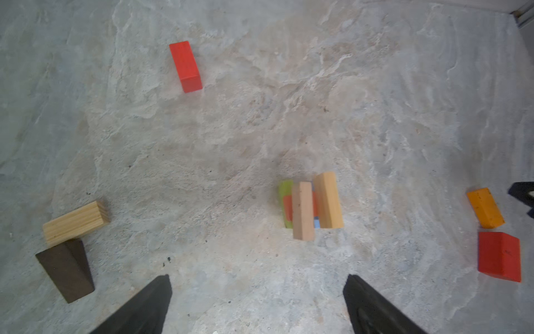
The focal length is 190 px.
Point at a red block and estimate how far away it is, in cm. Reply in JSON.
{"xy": [180, 49], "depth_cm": 27.9}
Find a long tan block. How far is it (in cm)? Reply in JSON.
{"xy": [88, 218], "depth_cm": 22.8}
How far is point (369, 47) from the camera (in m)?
0.370
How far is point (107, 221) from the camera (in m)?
0.238
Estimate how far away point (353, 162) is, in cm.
30.9
